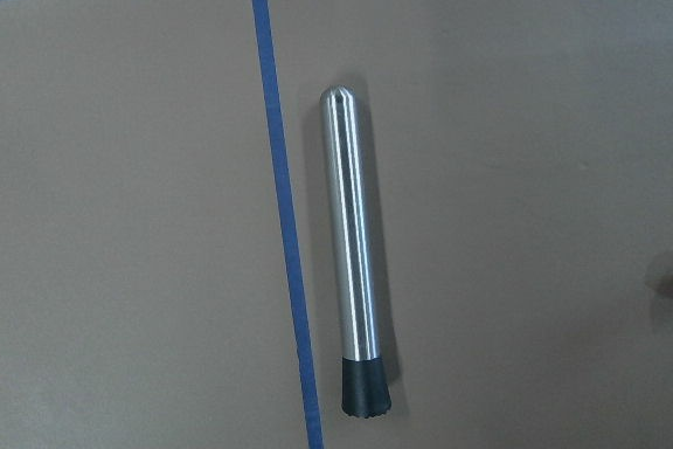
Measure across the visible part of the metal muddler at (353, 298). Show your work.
True span ≈ 21.1 cm
Edges: (330, 88), (367, 417)
Span in pixels = √((367 - 330)² + (417 - 88)²) = 331 px
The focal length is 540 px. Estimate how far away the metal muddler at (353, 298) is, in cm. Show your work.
Distance from the camera = focal length × true span / span in pixels = 540 × 21.1 / 331 = 34.4 cm
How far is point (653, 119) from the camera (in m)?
0.37
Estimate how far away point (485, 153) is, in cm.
36.7
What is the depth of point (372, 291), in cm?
35.2
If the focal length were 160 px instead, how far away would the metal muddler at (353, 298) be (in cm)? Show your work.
Distance from the camera = focal length × true span / span in pixels = 160 × 21.1 / 331 = 10.2 cm
